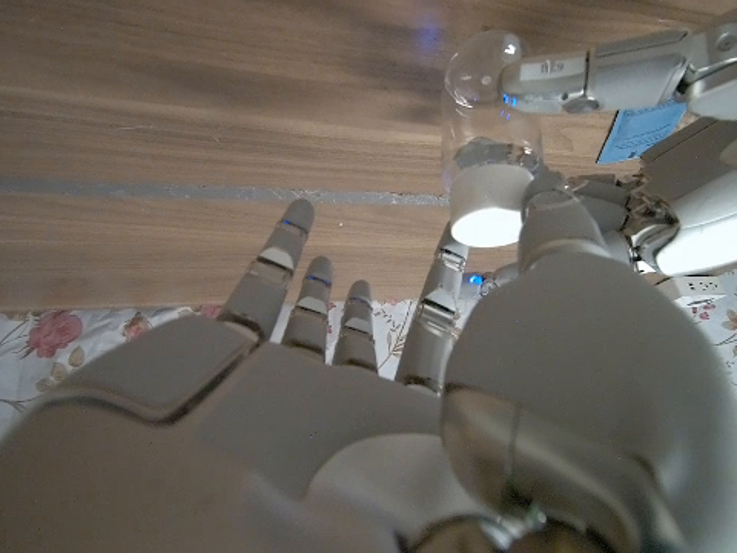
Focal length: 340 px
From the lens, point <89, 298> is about 49 cm away.
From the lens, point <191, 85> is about 25 cm away.
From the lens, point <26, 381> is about 48 cm away.
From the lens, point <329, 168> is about 33 cm away.
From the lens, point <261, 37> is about 23 cm away.
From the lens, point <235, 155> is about 31 cm away.
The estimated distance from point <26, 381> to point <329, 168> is 49 cm.
